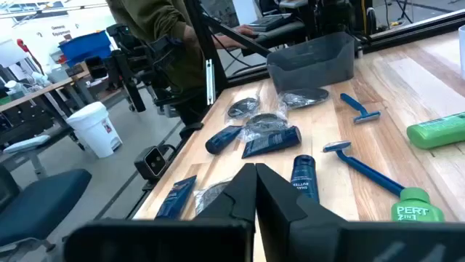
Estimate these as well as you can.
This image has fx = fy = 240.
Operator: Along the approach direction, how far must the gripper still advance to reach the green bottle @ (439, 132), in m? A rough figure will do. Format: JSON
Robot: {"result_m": 0.17}
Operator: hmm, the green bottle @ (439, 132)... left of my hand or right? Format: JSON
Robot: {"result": "right"}
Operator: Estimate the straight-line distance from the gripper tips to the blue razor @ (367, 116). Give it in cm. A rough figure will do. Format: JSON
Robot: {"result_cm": 34}
